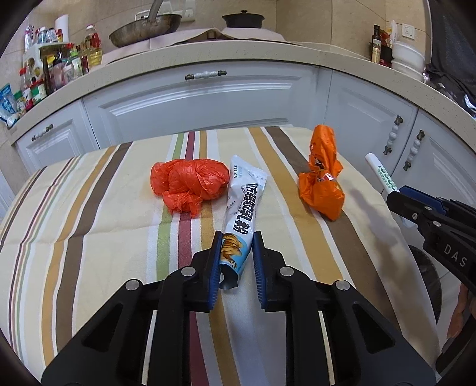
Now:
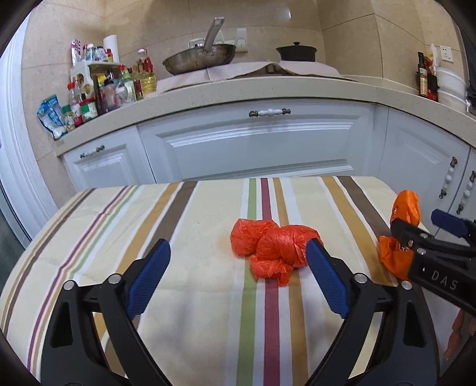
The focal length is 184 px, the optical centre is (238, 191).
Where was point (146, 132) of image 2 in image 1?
[90, 105]
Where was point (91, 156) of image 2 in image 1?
[41, 137]
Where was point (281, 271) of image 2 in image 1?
[188, 201]
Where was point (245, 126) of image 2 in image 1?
[182, 90]
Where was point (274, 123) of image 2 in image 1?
[211, 84]
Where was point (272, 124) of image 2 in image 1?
[208, 85]
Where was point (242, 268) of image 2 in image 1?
[161, 206]
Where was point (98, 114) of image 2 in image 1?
[47, 95]
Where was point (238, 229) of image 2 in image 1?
[154, 169]
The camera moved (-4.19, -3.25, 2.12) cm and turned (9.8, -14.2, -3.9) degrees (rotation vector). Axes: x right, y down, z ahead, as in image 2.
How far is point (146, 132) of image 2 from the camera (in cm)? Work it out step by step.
Match in image 1: (90, 105)
Lens distortion: too large to triangulate
Depth ≈ 47.8 cm
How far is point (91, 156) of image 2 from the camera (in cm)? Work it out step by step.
Match in image 1: (41, 137)
Lens distortion: too large to triangulate
Depth ≈ 47.8 cm
